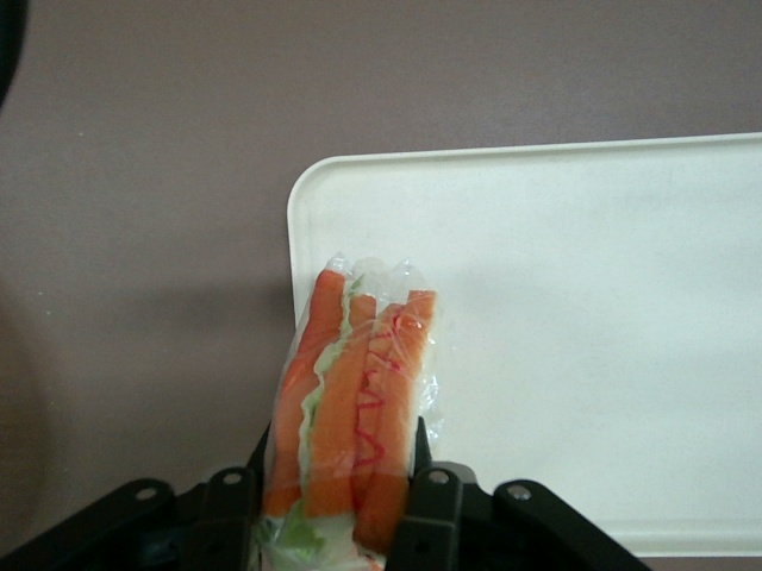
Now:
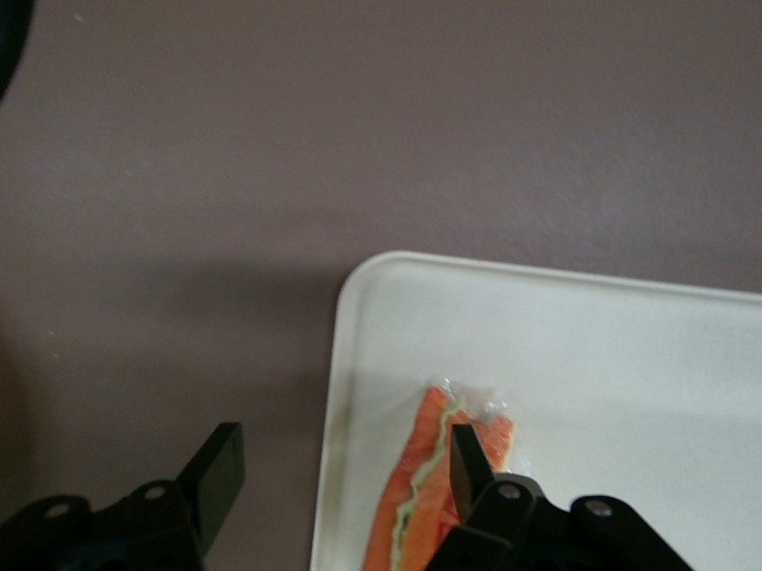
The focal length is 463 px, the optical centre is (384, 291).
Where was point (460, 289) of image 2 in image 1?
[390, 183]
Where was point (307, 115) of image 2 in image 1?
[230, 51]
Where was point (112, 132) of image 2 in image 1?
[57, 95]
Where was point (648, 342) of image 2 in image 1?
[560, 200]
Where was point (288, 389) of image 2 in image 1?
[257, 300]
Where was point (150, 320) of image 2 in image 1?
[124, 261]
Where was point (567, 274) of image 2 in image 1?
[479, 152]
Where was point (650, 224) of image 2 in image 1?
[544, 96]
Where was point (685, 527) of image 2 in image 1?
[617, 357]
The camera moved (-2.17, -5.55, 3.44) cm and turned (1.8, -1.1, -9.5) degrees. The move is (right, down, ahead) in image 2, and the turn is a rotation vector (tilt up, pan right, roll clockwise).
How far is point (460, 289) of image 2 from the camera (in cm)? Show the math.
Same point in image 1: (390, 183)
Lens distortion: small
Corrected for the turn = (390, 183) rotated by (-1.8, 1.1, 9.5) degrees = (415, 201)
Disparity in y = 201 - 289 = -88 px
Pixels from centre = 201 - 291 = -90 px
Depth = (focal length * move down - pixels from centre * move ahead) / disparity = (463 * (-5.55) - (-90) * 3.44) / (-88) = (-2569.65 - (-309.6)) / (-88) = -2260.05 / (-88) = 25.7 cm
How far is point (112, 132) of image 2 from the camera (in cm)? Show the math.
Same point in image 1: (57, 95)
Lens distortion: small
Corrected for the turn = (57, 95) rotated by (-1.8, 1.1, 9.5) degrees = (109, 65)
Disparity in y = 65 - 132 = -67 px
Pixels from centre = 65 - 291 = -226 px
Depth = (focal length * move down - pixels from centre * move ahead) / disparity = (463 * (-5.55) - (-226) * 3.44) / (-67) = (-2569.65 - (-777.44)) / (-67) = -1792.21 / (-67) = 26.7 cm
